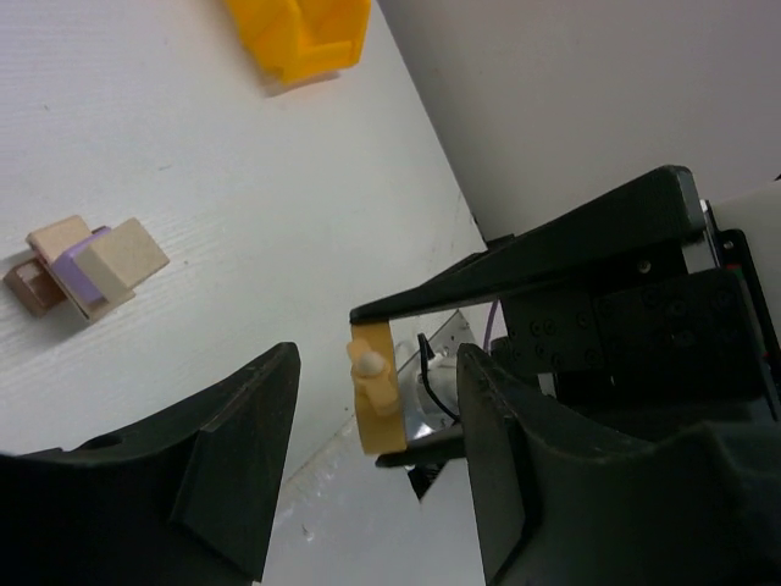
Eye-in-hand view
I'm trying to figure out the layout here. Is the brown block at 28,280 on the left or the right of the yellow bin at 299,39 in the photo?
Left.
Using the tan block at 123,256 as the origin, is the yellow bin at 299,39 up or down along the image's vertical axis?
Up.
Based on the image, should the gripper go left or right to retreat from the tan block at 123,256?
Right.
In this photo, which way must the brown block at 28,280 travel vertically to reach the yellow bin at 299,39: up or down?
Up.
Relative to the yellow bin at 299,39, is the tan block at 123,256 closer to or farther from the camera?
Closer.
